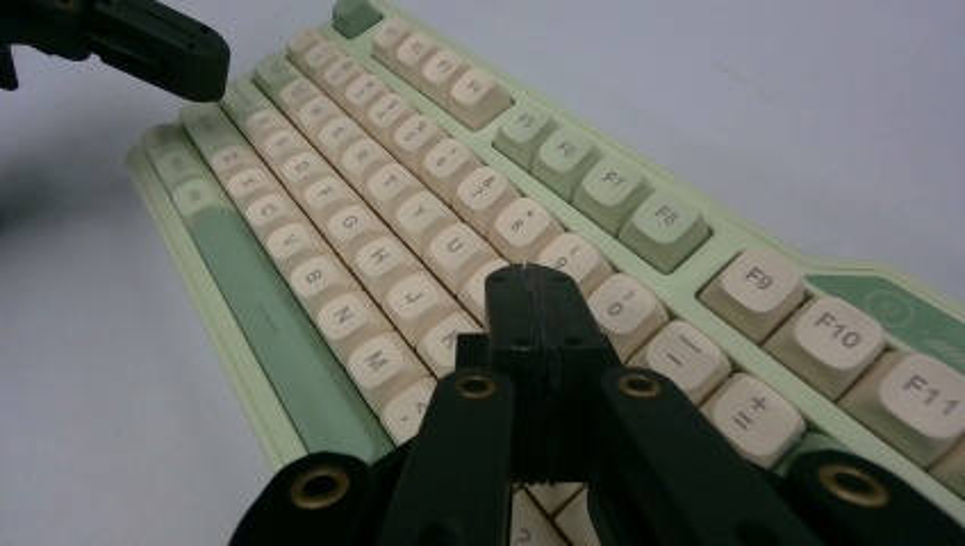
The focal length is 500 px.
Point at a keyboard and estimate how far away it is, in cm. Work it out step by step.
Pixel: (381, 174)
Opposite edges: (155, 219), (917, 282)
Size in pixels = sqrt((917 - 155)**2 + (282 - 219)**2) = 765 px
Actual size ~ 24.3 cm
Depth = focal length * actual size / size in pixels = 500 * 24.3 / 765 = 15.9 cm
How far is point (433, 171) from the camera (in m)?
0.163
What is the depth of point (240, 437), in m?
0.158
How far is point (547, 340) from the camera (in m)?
0.078
